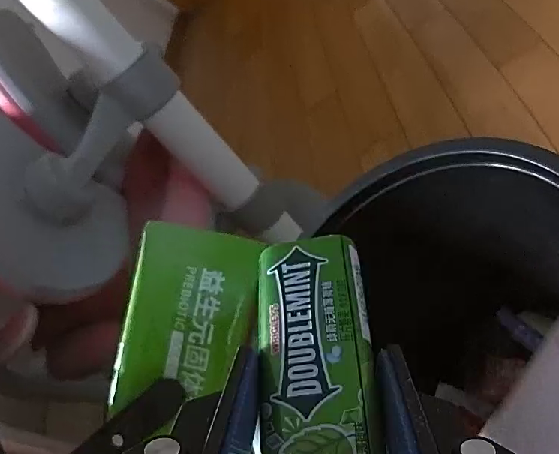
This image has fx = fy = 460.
Could you estimate how far pixel column 46, row 319 is from the camera in centimetres? Just the number.
=> 70.4
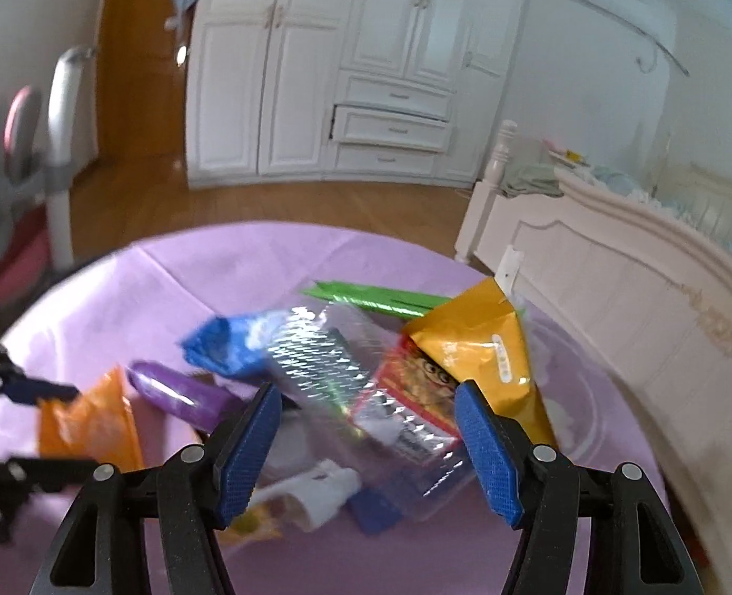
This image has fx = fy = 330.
Could you estimate how far pixel column 308, row 160 is from the camera in centimetres? Just the number.
=> 193.7
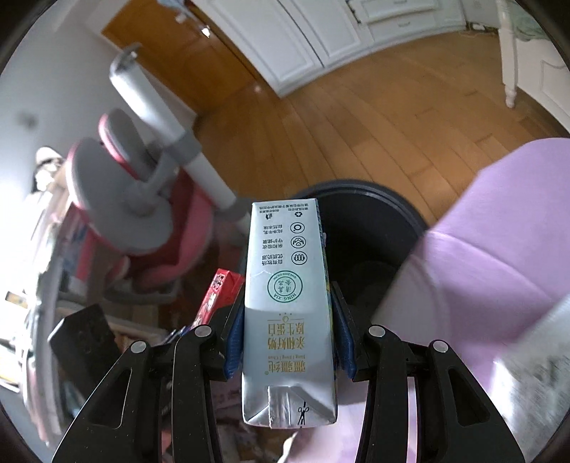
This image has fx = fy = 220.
Could you estimate how far pixel column 252, row 193 is from the camera in centimetres? Just the number.
=> 116.4
